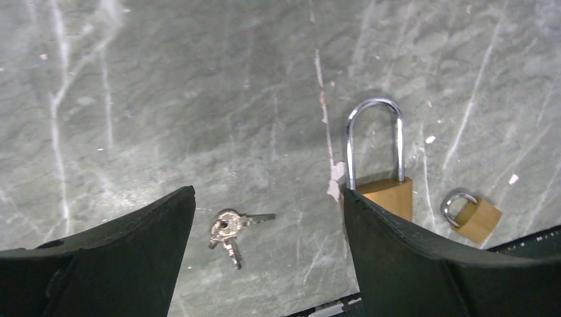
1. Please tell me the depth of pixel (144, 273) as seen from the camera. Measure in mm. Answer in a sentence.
The estimated depth of pixel (144, 273) from the camera is 94 mm.
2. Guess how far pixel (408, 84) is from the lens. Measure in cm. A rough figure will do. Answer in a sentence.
From the viewpoint of this photo, pixel (408, 84) is 21 cm away.
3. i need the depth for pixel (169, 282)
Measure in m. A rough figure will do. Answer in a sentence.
Pixel (169, 282) is at a depth of 0.12 m.
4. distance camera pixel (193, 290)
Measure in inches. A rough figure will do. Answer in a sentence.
Along the camera's viewing axis, pixel (193, 290) is 9 in out.
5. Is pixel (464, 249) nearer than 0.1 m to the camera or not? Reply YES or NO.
YES
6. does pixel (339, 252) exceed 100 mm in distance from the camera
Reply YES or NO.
YES
